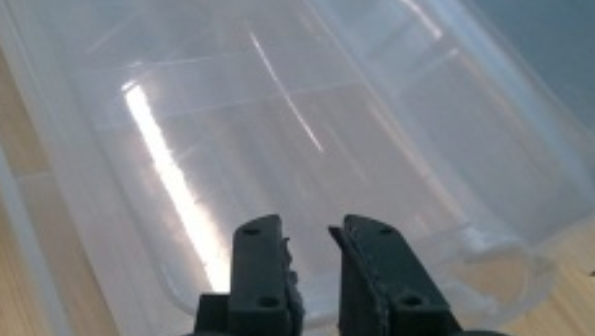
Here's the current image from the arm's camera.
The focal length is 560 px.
Is the separation between the spot at pixel (402, 280) and the camera under 10cm? Reply YES or NO.
YES
Estimate depth: the spot at pixel (358, 293).
Roughly 9.0cm
Is the spot at pixel (368, 228) nearer the camera than the spot at pixel (425, 285), or is it the reverse?
The spot at pixel (425, 285)
Estimate the distance that separates the spot at pixel (368, 228) and the spot at pixel (358, 293).
Roughly 1.8cm
